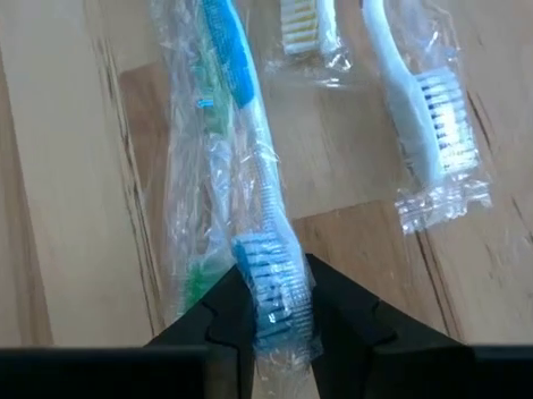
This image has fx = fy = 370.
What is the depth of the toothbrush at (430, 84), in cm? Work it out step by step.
Real size: about 1.9 cm
Edge pixels: (388, 96), (456, 77)
Size in pixels = sqrt((456 - 388)^2 + (96 - 77)^2) = 71 px
Distance = focal length * real size / size in pixels = 370 * 1.9 / 71 = 9.9 cm
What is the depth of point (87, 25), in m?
0.123
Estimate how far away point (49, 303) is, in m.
0.117
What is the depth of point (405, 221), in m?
0.103
